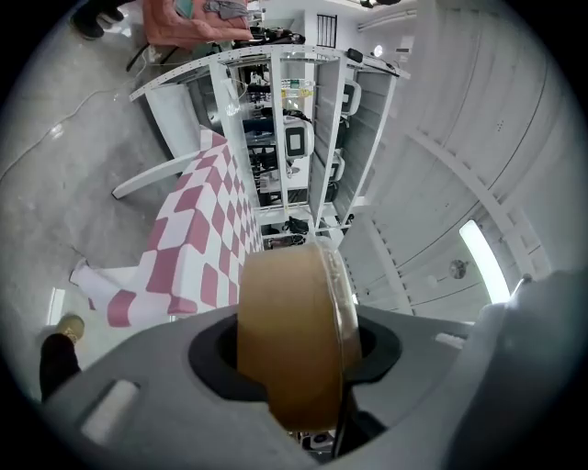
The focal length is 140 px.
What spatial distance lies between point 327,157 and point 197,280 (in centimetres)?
146.6

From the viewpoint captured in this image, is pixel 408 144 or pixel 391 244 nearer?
pixel 408 144

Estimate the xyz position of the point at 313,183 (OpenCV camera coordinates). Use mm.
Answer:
(303, -804, 2099)

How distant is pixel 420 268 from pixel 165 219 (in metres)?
3.216

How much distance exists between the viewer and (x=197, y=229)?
0.291 metres

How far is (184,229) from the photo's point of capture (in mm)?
269

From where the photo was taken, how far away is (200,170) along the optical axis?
409mm

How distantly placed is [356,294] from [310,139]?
200.06 inches

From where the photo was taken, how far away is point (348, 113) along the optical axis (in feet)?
3.537

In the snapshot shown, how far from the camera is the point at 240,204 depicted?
0.679 meters

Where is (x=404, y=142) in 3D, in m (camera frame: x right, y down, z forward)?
(1.852, -1.539, 1.713)

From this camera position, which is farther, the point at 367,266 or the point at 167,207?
the point at 367,266

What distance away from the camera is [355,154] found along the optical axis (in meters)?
1.606

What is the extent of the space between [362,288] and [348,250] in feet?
4.838

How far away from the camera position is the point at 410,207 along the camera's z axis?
2102 mm

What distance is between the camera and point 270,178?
17.233 ft

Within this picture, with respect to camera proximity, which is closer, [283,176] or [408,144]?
[283,176]

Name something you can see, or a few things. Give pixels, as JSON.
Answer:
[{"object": "brownish container", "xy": [292, 311]}]
